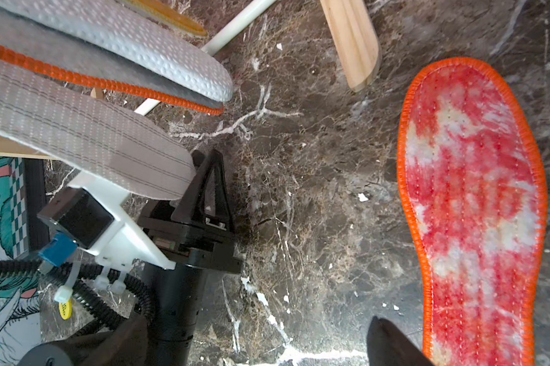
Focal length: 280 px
### Say whether the arm needs to shift left or right to align with the mottled red insole at (471, 175).
right

### What advance is still needed to bring the fingertips level with the mottled red insole at (471, 175) in inches?
about 3.9 inches

